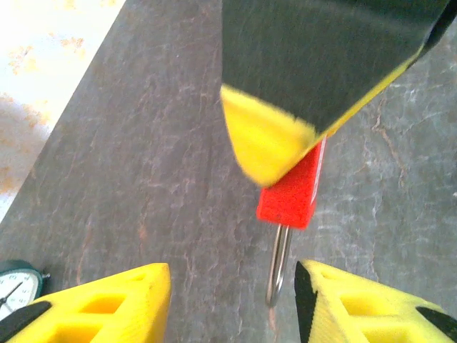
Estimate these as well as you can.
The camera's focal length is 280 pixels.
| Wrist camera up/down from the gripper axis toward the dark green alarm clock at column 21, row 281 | Down |
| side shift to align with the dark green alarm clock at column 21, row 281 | Left: 0.266 meters |
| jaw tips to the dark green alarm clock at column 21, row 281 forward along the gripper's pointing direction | 0.188 meters |
